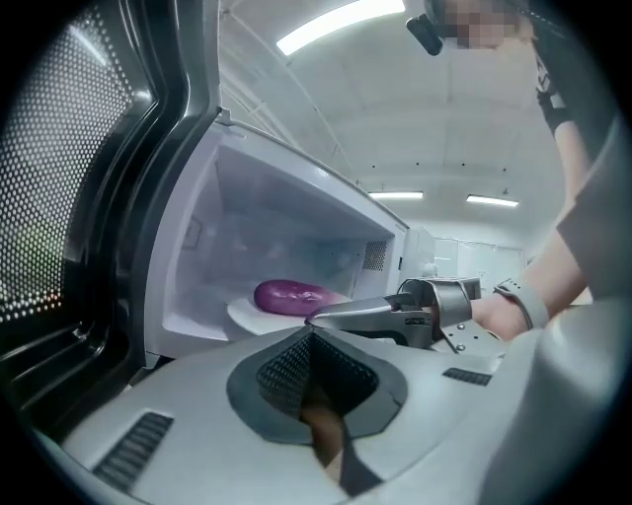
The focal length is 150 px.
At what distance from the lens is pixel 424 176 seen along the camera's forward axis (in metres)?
2.968

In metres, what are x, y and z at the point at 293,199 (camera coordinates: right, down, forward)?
(-0.032, -0.074, 0.205)

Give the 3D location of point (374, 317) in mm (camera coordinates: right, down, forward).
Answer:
(52, 59, 120)

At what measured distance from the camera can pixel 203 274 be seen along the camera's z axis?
0.906ft

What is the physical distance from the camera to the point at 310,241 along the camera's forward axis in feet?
1.419

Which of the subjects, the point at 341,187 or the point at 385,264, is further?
the point at 385,264

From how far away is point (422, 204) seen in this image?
11.850 feet

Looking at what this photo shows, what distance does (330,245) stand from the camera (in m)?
0.389

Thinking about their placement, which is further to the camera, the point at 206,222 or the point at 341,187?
the point at 206,222

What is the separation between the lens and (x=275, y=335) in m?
0.088

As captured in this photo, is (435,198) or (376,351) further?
(435,198)

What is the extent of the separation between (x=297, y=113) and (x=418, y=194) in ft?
9.228

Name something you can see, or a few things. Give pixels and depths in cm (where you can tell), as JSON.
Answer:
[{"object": "eggplant", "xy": [292, 296], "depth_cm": 18.0}, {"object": "white plate", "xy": [244, 314]}]

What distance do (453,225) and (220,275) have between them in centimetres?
479.4

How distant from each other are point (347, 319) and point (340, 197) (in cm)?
13.8

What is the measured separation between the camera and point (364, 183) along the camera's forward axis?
3.834m

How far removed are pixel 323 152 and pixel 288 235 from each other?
3.185 metres

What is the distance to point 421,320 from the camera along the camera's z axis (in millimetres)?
104
